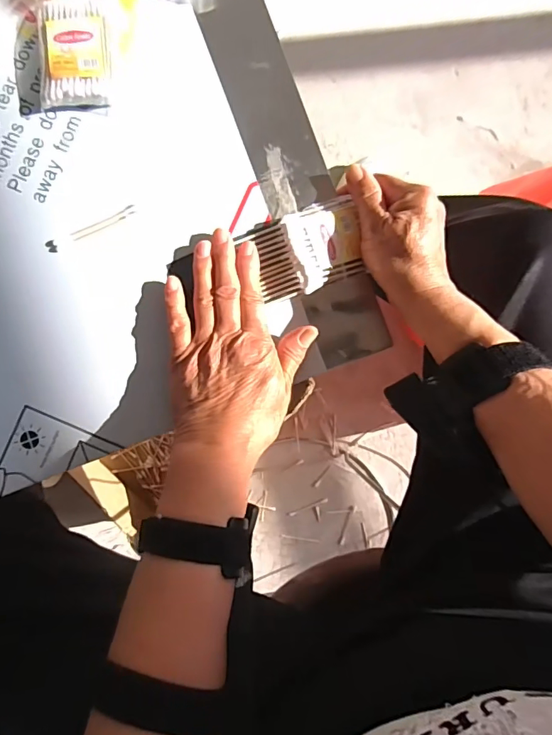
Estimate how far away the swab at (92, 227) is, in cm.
35.3
